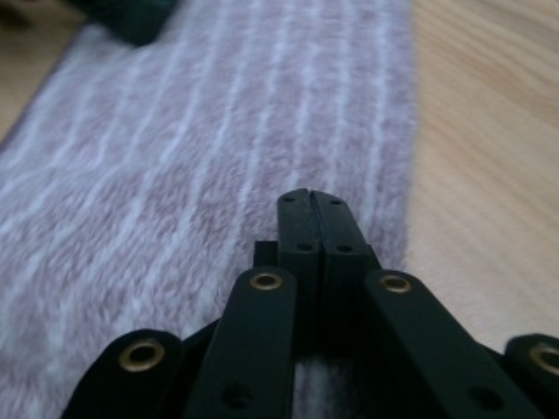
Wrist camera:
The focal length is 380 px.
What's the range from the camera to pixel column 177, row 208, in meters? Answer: Around 0.104 meters.
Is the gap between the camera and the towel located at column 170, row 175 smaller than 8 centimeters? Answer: Nope.
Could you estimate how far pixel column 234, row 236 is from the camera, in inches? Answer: Around 3.9 inches.
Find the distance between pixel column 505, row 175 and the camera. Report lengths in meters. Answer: Around 0.127 meters.
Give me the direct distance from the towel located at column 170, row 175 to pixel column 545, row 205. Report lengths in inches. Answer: Around 4.7 inches.
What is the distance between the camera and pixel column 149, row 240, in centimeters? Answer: Around 9.9 centimeters.
